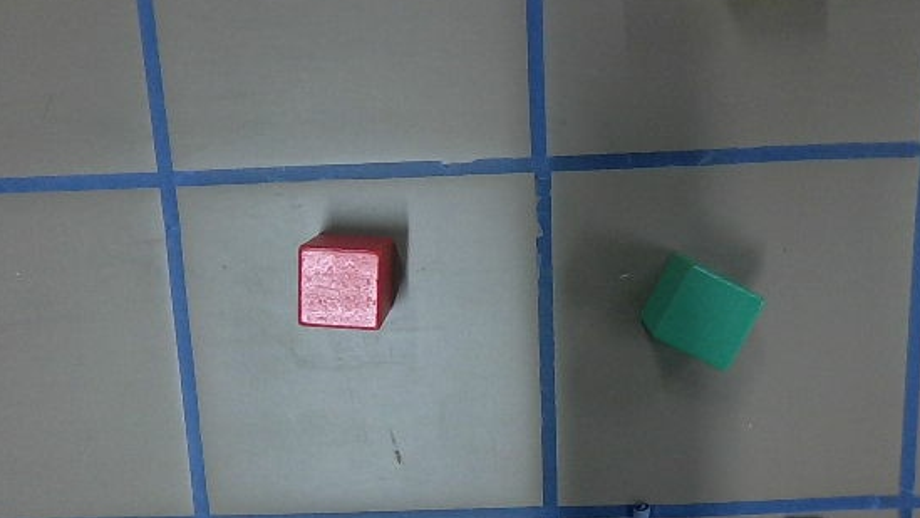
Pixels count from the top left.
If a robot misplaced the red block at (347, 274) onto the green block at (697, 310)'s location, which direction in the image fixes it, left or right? left
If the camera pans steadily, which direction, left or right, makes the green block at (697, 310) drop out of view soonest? left
